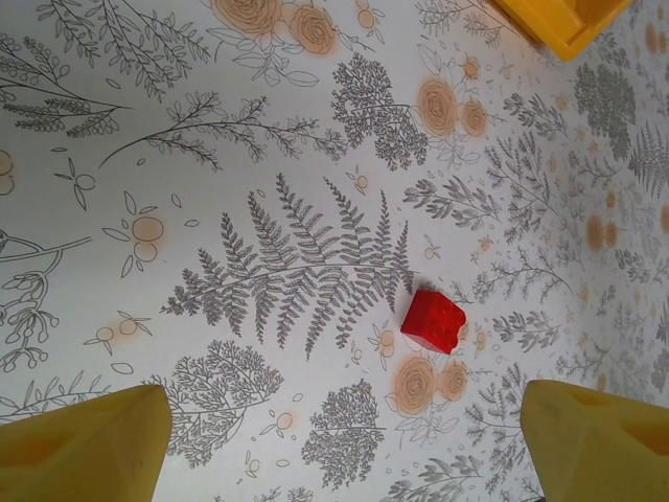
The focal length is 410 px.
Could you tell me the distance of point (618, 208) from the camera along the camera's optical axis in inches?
18.37

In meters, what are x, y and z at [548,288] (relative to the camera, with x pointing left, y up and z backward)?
(-0.195, -0.034, -0.376)

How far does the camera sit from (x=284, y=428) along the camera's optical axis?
0.719ft

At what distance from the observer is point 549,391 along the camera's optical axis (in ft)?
0.273

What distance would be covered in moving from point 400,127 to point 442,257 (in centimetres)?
9.6

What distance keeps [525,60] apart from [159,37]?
0.308m

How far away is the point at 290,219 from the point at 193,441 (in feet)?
0.392

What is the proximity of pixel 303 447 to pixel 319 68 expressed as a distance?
21.4 cm

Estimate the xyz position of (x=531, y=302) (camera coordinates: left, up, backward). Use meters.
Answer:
(-0.171, -0.045, -0.359)

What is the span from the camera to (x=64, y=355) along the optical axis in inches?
6.38

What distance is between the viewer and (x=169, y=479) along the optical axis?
7.28 inches

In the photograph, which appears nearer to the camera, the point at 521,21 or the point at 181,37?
the point at 181,37

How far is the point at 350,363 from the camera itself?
24.5 centimetres

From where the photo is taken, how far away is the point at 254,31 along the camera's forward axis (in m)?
0.209

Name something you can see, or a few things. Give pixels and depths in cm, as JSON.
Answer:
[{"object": "orange bin", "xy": [559, 20], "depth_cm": 31.5}]

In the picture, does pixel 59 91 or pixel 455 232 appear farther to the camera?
pixel 455 232

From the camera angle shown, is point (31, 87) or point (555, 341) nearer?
point (31, 87)

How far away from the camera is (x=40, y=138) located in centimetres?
15.8
